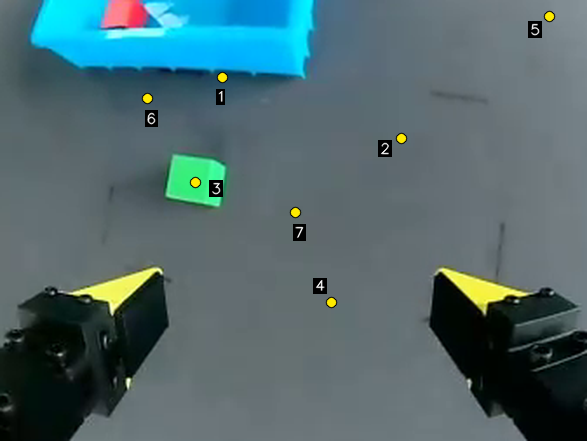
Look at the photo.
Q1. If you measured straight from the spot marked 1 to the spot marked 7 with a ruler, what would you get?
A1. 4.6 inches

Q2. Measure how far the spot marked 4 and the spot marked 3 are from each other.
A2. 4.8 inches

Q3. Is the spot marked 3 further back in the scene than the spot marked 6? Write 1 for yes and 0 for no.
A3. 0

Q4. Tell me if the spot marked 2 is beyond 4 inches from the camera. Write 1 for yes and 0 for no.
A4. 1

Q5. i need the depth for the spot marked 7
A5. 10.1 inches

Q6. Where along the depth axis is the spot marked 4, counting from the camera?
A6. 10.0 inches

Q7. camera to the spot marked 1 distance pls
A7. 10.5 inches

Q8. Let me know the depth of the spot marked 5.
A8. 8.9 inches

